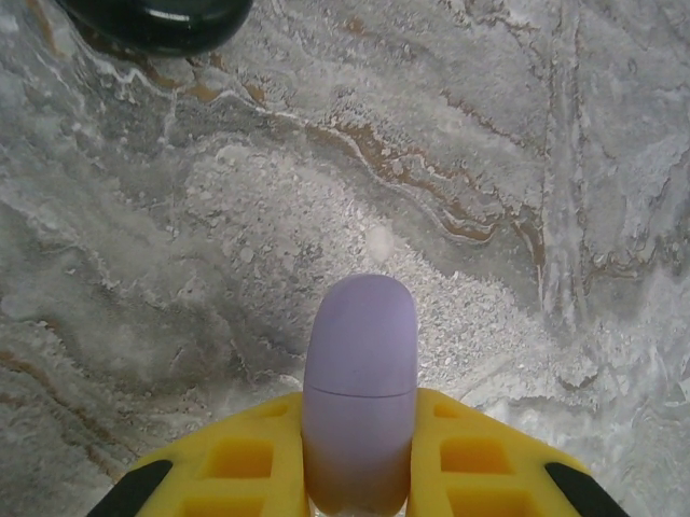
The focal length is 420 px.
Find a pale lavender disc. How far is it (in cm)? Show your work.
Pixel: (361, 335)
Endpoints: (303, 390), (415, 396)
Size in pixels = √((415 - 303)² + (396 - 390)²) = 112 px
True size ≈ 1.8 cm
Distance from the camera = focal length · true size / size in pixels = 420 · 1.8 / 112 = 6.8 cm
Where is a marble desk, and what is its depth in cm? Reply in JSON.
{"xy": [518, 162], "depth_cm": 20.0}
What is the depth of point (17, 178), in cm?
9.2
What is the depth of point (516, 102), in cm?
20.2
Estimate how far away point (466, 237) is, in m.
0.176
